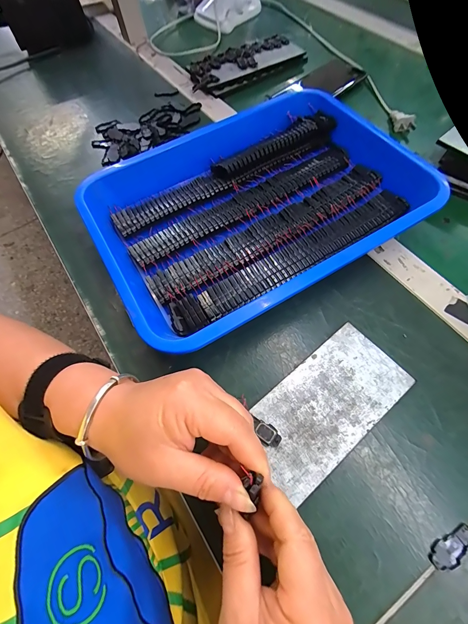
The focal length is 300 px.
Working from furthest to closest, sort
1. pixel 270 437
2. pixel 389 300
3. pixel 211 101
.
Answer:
1. pixel 211 101
2. pixel 389 300
3. pixel 270 437

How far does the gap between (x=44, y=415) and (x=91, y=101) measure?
54.7 centimetres

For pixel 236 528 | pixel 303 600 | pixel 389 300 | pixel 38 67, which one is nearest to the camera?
pixel 303 600

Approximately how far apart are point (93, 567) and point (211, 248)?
0.283 m

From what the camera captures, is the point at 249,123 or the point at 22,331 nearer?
the point at 22,331

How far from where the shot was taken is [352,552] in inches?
8.66

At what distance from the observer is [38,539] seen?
0.561ft

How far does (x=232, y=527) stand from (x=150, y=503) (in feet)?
0.416

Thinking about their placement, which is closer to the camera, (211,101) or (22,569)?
(22,569)

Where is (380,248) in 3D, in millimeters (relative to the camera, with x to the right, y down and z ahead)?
(167, -72, 338)

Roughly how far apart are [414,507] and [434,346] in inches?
5.60

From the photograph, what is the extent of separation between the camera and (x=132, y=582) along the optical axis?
19.6 cm

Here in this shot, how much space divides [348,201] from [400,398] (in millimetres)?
227

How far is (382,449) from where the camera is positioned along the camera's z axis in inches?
9.87

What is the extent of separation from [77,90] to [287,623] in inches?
29.16

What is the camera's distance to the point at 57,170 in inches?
17.11

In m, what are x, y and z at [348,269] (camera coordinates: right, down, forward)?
(0.127, -0.048, 0.331)

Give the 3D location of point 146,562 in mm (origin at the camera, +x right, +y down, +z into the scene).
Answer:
(-64, 185, 219)

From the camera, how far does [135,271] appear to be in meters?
0.328

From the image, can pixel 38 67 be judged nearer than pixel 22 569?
No

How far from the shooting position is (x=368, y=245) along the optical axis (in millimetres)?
291

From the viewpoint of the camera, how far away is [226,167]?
1.198 ft

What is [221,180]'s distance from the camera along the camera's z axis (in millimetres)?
375
